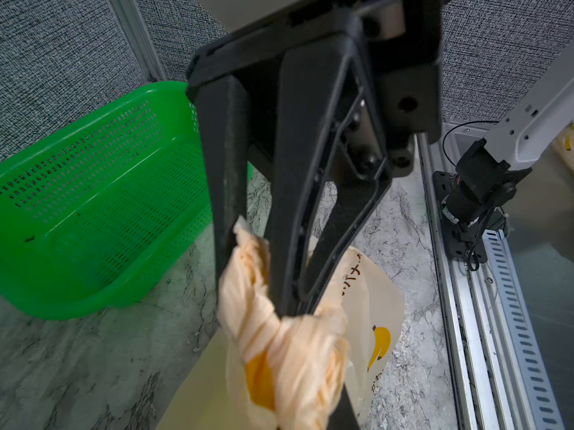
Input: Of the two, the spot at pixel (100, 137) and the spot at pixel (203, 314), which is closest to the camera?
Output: spot at pixel (203, 314)
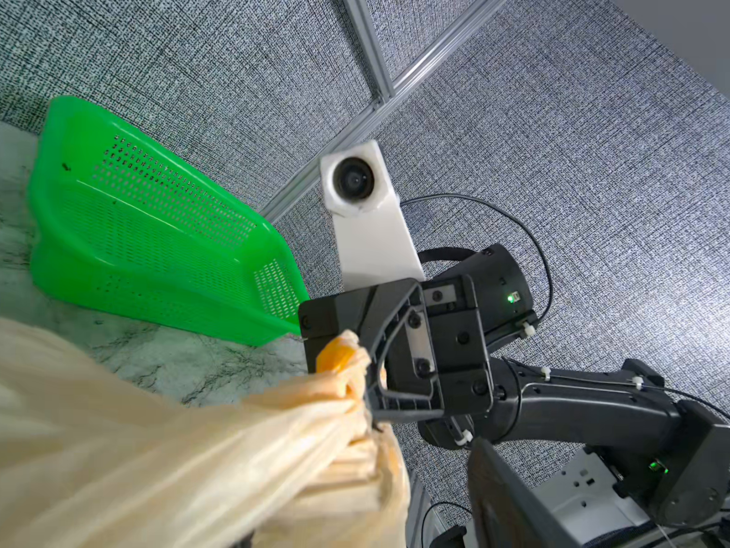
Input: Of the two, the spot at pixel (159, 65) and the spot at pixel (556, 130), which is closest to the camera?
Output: spot at pixel (159, 65)
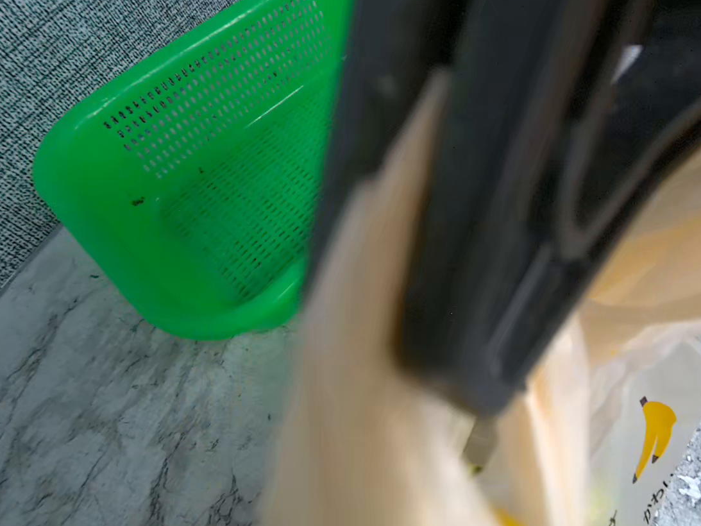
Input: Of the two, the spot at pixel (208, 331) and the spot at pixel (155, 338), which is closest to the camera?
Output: spot at pixel (208, 331)
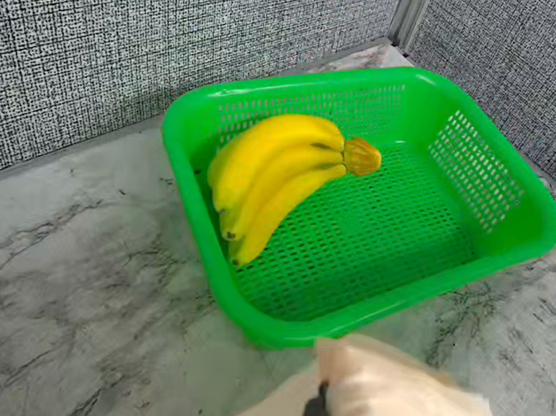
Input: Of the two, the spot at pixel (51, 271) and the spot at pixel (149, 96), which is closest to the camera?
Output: spot at pixel (51, 271)
